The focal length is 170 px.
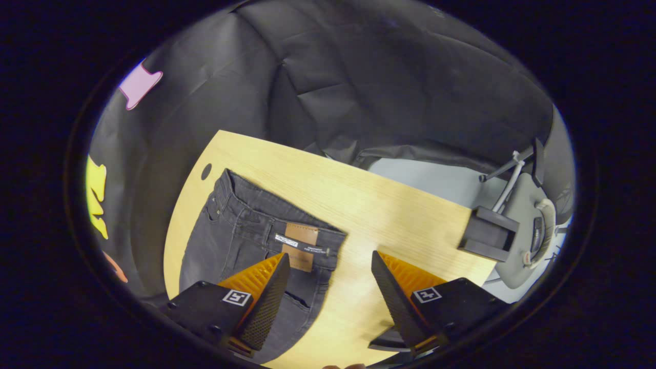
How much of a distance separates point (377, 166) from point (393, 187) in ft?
2.90

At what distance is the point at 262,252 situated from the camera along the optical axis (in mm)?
205

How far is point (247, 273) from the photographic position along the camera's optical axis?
96 mm

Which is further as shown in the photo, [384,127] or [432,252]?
[384,127]

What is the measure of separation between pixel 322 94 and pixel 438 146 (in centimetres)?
72.9

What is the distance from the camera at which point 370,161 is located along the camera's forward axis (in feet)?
3.46

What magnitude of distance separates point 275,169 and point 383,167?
866 mm

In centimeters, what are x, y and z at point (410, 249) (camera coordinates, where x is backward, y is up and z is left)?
(-15.6, -7.7, -9.2)

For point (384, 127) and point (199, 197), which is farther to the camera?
point (384, 127)

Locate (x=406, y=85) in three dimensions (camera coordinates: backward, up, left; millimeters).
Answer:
(-510, 501, -332)

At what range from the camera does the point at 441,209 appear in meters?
0.16

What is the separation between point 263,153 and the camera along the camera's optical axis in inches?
11.92

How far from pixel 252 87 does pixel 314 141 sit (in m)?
0.57

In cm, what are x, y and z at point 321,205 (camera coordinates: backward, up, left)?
(-21.3, -2.6, 1.0)

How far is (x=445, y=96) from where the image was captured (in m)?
0.46

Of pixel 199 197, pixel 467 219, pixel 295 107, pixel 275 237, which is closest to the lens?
pixel 467 219

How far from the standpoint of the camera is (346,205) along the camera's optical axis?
0.661 ft

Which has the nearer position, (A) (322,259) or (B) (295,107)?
(A) (322,259)

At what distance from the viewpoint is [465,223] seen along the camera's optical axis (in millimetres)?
142

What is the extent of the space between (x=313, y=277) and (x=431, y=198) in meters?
0.18

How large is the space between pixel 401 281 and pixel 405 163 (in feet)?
3.31

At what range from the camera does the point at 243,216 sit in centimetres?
23.4

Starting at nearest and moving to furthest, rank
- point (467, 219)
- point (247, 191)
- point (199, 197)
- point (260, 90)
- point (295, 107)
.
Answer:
point (467, 219), point (247, 191), point (199, 197), point (260, 90), point (295, 107)
